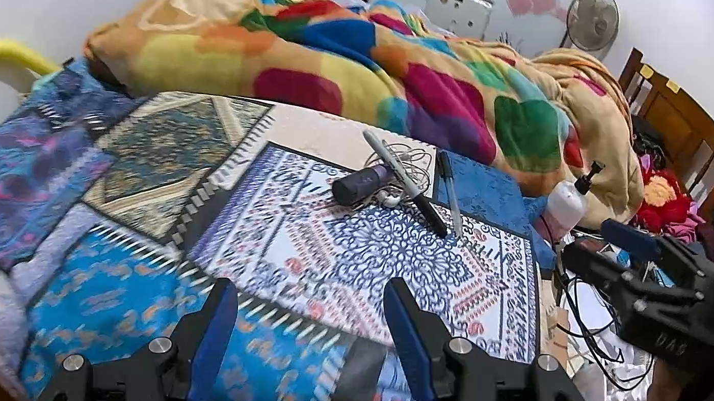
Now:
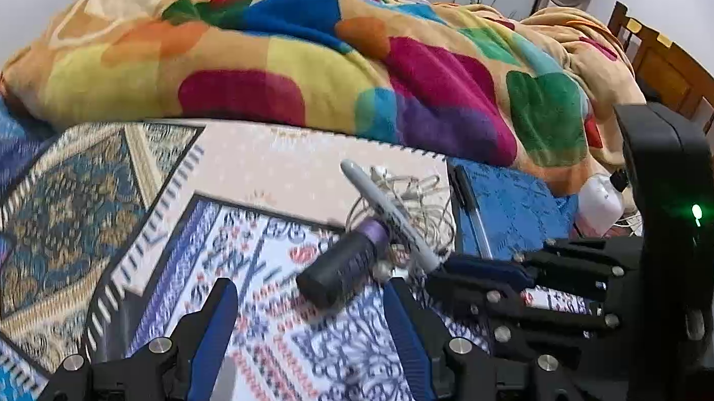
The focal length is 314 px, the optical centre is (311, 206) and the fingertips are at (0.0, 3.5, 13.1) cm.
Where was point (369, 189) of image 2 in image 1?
[380, 149]
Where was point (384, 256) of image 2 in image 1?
[385, 188]
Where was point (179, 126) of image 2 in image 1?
[255, 102]
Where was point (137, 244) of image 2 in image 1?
[227, 163]
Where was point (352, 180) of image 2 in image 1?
[369, 142]
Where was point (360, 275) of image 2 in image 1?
[368, 193]
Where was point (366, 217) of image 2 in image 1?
[376, 164]
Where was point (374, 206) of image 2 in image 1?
[383, 158]
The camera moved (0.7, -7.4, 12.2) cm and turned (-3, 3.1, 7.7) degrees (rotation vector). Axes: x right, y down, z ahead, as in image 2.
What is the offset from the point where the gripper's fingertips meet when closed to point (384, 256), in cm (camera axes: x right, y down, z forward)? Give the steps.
Same point in image 1: (385, 188)
Lens distortion: small
Corrected for the turn = (385, 188) rotated by (3, -3.1, -7.7) degrees = (364, 163)
Parallax in y = 163 - 256 = -93 px
Pixels from centre = 163 - 206 = -43 px
Depth = (focal length * move down - pixels from centre * move ahead) / parallax = (314 * (-7.4) - (-43) * 12.2) / (-93) = (-2323.6 - (-524.6)) / (-93) = -1799 / (-93) = 19.3 cm
Right of the camera: about 4.7 cm
Down from the camera: about 3.2 cm
From the fingertips = (right, down, depth) - fingertips = (4.7, 3.2, 19.3) - (0.0, 3.5, 13.1) = (4.7, -0.3, 6.2) cm
If I closed now, would that point be between the fingertips? no
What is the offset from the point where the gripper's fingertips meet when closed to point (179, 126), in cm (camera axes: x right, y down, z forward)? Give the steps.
Same point in image 1: (255, 102)
Lens distortion: too large to triangulate
Estimated depth: about 27.0 cm
Right of the camera: about -12.3 cm
Down from the camera: about -7.5 cm
From the fingertips = (right, down, depth) - fingertips = (-12.3, -7.5, 27.0) - (0.0, 3.5, 13.1) = (-12.3, -11.0, 13.9) cm
If I closed now, would that point be between the fingertips? no
